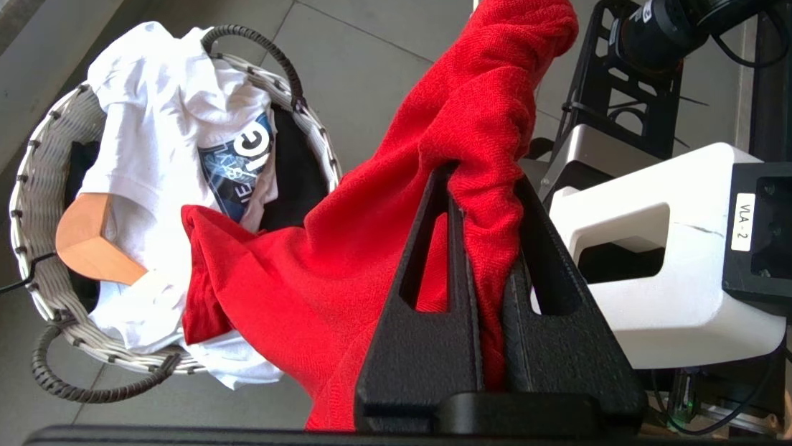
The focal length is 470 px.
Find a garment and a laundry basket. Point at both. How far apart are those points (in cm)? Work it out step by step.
Garment: at (186, 150), depth ≈ 54.9 cm
Laundry basket: at (72, 123), depth ≈ 55.1 cm
Difference in the image plane ≈ 14.3 cm
Depth difference = 55.1 - 54.9 = 0.2 cm
Distance = √(difference in the image plane² + depth difference²) = √(14.3² + 0.2²) = 14.3 cm
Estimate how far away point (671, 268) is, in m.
0.33
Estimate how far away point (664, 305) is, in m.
0.33
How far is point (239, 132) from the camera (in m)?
0.59
